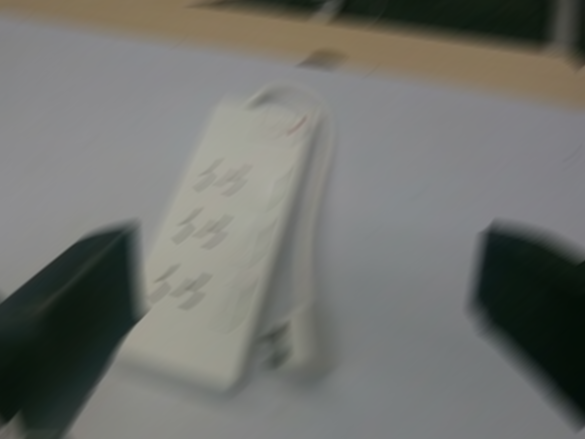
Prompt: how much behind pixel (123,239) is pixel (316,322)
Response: 16.3 cm

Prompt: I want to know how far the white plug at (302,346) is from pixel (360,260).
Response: 8.7 cm

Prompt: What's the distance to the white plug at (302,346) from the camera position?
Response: 22.6 cm

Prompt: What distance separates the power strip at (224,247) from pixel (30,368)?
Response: 20.9 cm

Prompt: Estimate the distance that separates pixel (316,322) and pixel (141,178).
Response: 19.1 cm

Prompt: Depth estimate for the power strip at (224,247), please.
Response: 26.7 cm

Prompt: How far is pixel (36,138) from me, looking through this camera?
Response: 35.2 cm

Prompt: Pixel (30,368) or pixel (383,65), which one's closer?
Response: pixel (30,368)

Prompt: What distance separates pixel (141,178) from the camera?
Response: 32.7 cm

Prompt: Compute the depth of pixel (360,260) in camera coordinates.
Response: 28.8 cm

